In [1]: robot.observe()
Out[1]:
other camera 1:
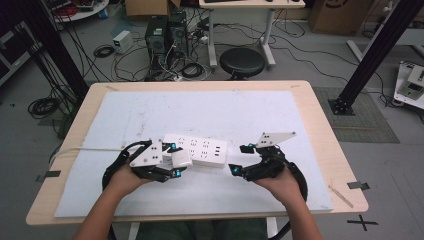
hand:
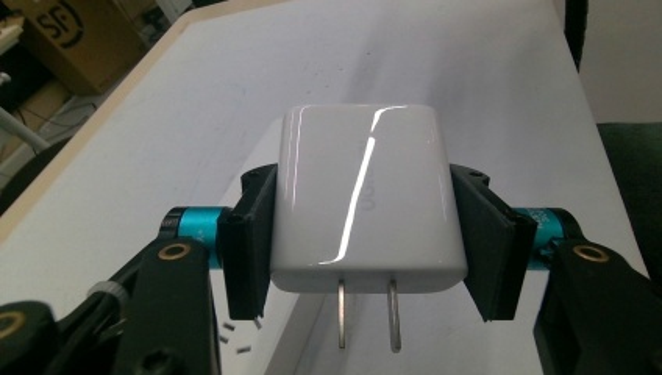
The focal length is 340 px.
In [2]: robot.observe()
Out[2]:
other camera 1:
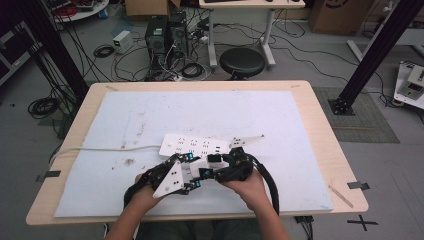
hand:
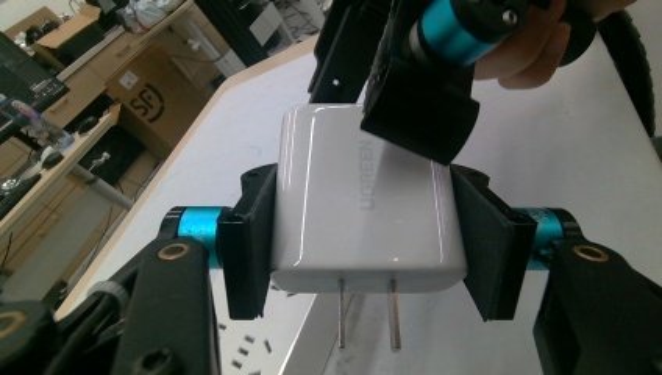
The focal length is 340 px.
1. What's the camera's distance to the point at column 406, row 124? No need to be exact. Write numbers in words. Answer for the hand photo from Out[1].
ten centimetres
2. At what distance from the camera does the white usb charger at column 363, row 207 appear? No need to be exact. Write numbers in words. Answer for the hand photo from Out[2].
nine centimetres
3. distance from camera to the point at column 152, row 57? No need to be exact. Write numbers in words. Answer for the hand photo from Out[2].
two hundred thirty-five centimetres
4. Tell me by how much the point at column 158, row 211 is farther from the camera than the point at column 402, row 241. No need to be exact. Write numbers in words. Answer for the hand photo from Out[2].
thirty-three centimetres
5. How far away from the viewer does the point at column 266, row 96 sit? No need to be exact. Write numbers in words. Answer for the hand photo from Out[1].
thirty-five centimetres
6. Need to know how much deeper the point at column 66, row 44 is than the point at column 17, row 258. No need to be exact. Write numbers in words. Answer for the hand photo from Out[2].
fifty-two centimetres
